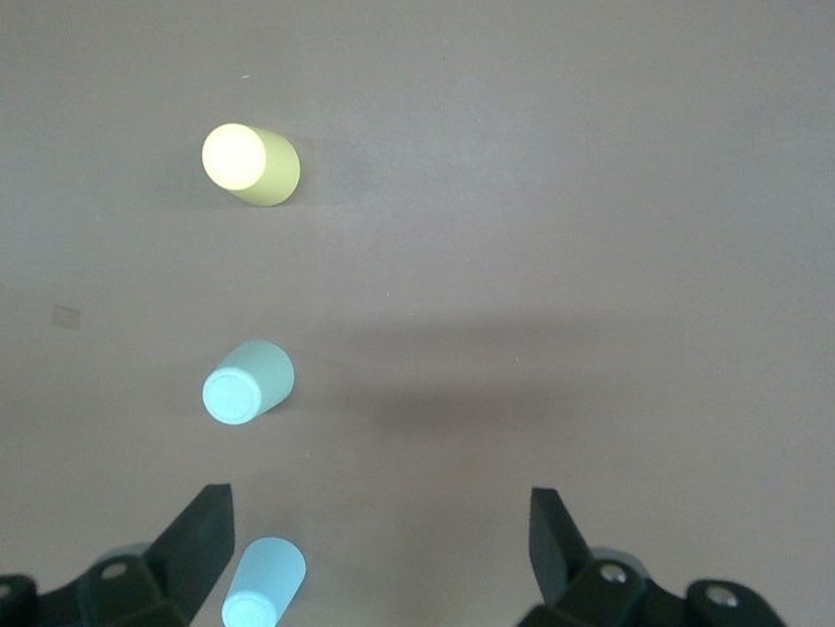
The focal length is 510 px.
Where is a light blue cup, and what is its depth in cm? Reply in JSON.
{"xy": [253, 379], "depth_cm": 47.1}
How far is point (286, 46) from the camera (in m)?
0.502
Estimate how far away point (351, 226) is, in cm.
52.8
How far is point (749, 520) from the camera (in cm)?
56.6
